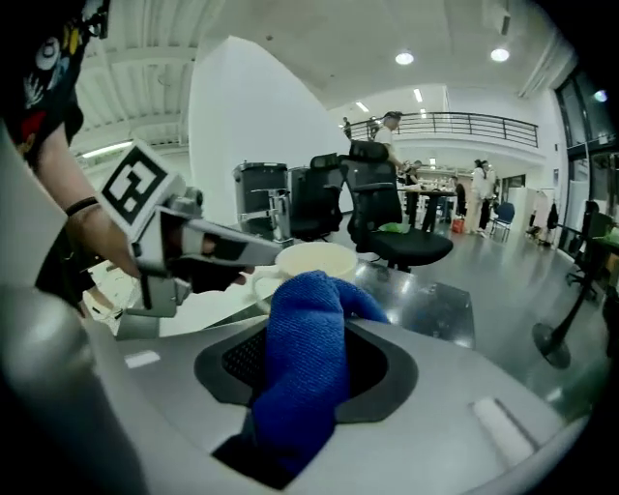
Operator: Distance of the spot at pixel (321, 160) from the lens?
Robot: 1438 mm
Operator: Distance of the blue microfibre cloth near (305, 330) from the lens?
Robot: 65 mm
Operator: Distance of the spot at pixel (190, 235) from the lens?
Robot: 95 mm
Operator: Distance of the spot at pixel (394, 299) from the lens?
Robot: 202 mm
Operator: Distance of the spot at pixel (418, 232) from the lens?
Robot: 831 mm
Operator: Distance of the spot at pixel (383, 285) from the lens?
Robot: 236 mm
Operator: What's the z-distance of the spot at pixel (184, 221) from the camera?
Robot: 91 mm
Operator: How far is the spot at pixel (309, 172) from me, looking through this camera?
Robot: 1636 mm
